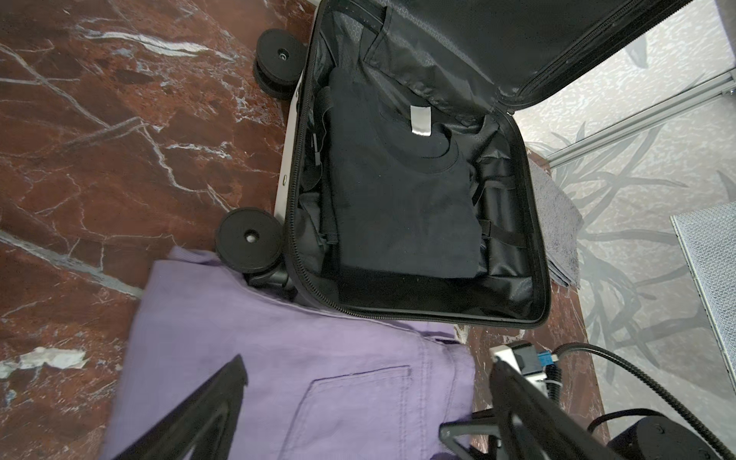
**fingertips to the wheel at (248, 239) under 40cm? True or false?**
true

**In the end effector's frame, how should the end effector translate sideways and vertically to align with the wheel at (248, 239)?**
left: 10.3cm and down: 2.2cm

